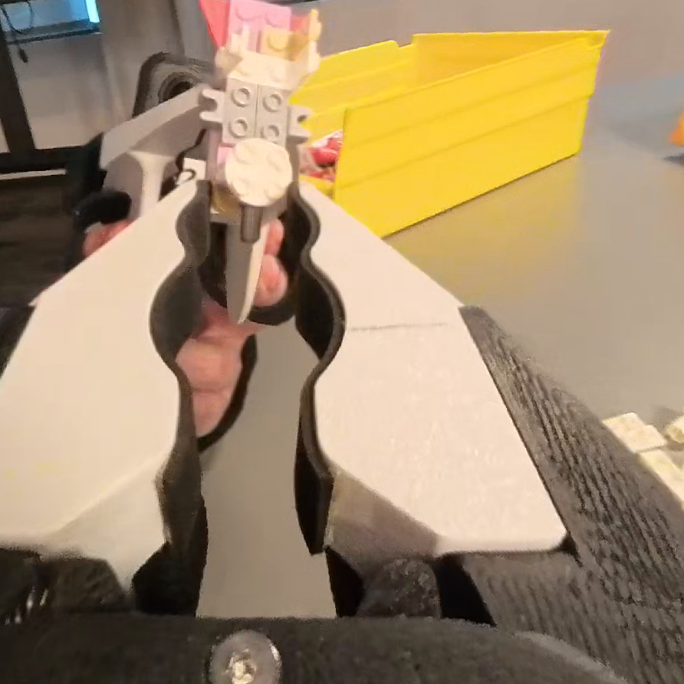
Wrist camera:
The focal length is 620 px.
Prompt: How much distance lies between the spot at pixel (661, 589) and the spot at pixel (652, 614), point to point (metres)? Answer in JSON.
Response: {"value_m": 0.003}

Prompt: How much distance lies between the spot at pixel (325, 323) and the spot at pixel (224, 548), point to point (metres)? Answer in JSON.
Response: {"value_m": 0.157}

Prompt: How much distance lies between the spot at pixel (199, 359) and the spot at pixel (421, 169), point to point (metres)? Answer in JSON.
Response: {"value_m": 0.268}

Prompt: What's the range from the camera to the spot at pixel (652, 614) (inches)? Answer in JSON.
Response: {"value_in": 2.7}

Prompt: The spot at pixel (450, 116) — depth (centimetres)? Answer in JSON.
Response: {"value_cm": 43.0}

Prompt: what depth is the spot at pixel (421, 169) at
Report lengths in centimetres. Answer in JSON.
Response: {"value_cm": 43.6}

